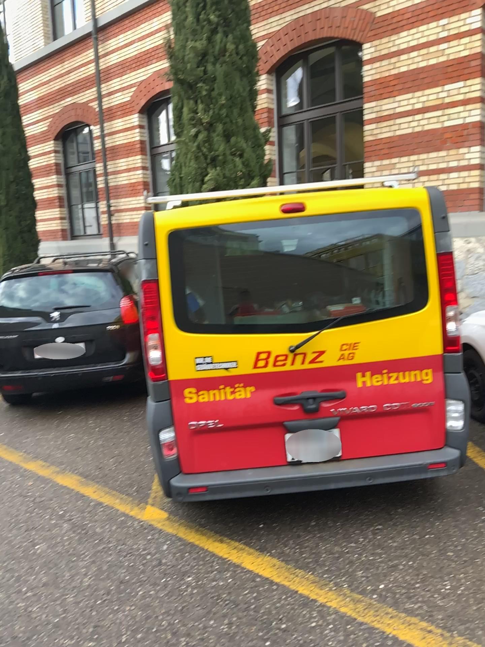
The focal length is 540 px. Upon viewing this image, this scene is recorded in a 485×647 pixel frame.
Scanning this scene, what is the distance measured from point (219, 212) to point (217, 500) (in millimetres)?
1796

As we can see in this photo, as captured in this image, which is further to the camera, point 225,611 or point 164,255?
point 164,255

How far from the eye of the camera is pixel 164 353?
2.91 metres

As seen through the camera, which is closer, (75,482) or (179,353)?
(179,353)

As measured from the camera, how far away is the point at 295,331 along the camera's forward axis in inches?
114

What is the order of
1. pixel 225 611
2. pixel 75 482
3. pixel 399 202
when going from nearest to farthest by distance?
pixel 225 611
pixel 399 202
pixel 75 482

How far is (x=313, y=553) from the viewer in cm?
282

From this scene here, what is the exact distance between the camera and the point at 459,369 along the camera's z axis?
9.88 feet

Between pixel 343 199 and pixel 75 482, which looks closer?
pixel 343 199

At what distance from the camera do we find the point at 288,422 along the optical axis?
2934 millimetres

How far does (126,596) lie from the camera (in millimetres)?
2564

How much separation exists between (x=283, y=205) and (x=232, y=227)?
298 millimetres

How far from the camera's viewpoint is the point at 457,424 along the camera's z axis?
10.1 feet

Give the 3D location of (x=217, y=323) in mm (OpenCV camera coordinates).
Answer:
(-130, 38, 2893)

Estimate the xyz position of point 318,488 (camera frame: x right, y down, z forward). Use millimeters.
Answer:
(451, 1006, 3160)

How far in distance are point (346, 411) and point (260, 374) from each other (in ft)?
1.69

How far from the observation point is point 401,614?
229cm

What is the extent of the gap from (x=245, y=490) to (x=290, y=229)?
147 centimetres

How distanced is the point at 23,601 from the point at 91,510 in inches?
34.2

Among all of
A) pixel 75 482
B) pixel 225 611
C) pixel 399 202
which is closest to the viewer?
pixel 225 611

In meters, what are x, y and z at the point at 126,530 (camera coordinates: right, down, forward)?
(-0.68, 1.26, 3.17)

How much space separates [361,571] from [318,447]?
25.0 inches

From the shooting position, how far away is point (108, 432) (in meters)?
4.83
